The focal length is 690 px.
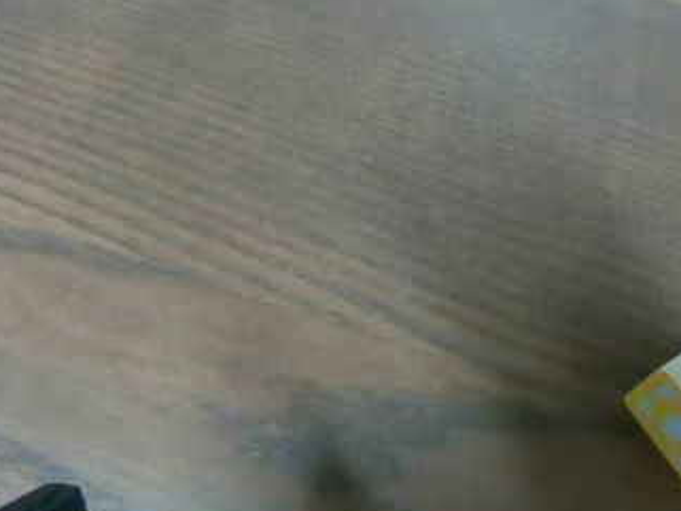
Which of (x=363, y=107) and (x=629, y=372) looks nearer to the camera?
(x=629, y=372)

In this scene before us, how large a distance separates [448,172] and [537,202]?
3.2 cm

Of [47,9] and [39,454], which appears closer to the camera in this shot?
[39,454]

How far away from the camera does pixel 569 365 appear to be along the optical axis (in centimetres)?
20.1

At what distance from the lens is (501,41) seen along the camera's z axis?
0.864 feet

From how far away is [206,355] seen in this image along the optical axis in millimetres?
206

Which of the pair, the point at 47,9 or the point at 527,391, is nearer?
the point at 527,391

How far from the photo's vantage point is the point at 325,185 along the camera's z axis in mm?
233

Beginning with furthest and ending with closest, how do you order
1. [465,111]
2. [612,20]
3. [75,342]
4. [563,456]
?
[612,20]
[465,111]
[75,342]
[563,456]

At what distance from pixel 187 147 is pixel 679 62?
0.614 ft

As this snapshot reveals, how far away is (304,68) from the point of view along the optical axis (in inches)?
10.16

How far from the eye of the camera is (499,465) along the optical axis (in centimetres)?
18.7

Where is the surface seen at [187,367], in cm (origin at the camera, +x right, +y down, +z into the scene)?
(-4.4, 3.3, 20.4)

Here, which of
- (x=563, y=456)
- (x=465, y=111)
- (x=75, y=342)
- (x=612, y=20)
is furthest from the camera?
(x=612, y=20)

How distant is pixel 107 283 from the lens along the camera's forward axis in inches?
8.58

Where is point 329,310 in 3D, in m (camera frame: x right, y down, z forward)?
(-0.003, 0.017, 0.211)

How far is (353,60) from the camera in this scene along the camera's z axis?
0.260 meters

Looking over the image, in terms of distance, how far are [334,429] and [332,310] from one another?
0.037 meters

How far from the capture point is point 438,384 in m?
0.199

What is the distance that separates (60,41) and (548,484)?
0.230 meters

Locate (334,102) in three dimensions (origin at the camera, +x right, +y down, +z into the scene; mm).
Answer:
(-2, -54, 250)

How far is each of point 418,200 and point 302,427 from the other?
3.30 inches

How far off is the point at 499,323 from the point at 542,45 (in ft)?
0.389
